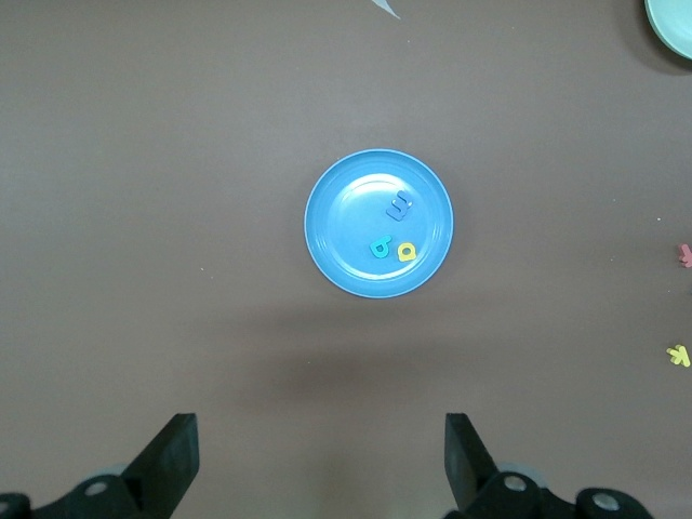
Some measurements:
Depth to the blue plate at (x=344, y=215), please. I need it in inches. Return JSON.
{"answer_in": 22}
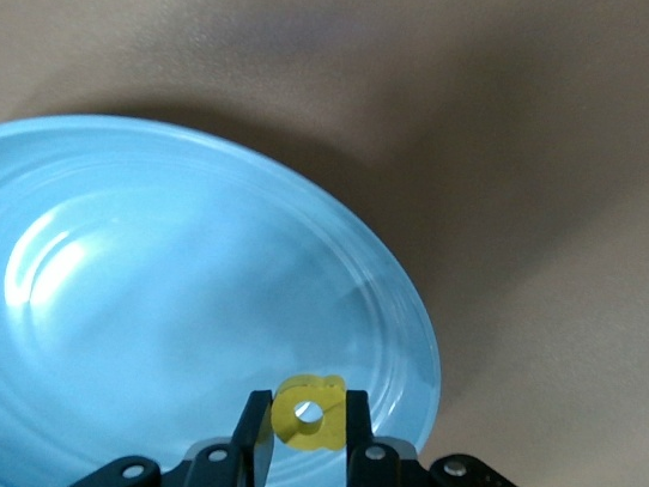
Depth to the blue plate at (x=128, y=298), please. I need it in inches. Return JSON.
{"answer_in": 7}
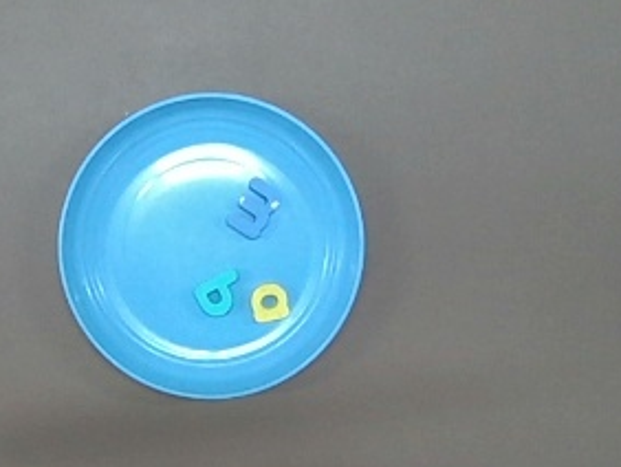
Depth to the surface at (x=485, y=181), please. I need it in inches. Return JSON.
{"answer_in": 24}
